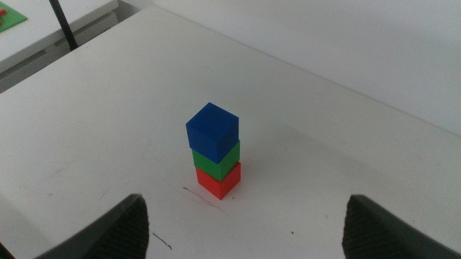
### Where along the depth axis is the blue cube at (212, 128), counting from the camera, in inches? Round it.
It's 16 inches away.

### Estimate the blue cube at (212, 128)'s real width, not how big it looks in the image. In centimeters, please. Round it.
I'd say 7 centimeters.

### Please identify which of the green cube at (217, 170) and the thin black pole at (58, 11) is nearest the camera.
The green cube is nearer.

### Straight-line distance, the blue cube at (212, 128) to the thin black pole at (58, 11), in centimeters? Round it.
Roughly 56 centimeters in a straight line.

